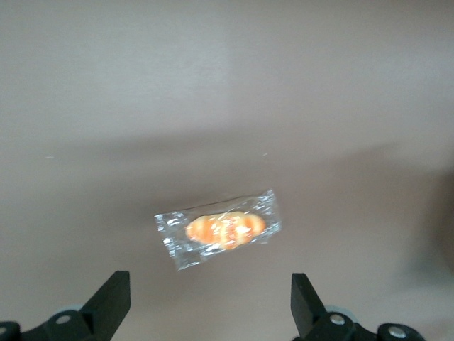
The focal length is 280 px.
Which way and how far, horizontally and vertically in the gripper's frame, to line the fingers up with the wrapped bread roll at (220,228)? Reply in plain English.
The alignment correction needed for the wrapped bread roll at (220,228) in gripper coordinates is 0.1 cm to the left and 9.0 cm down.

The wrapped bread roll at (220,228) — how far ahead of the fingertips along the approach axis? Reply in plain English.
Along the tool axis, the wrapped bread roll at (220,228) sits beyond the tool tip by 29.5 cm.

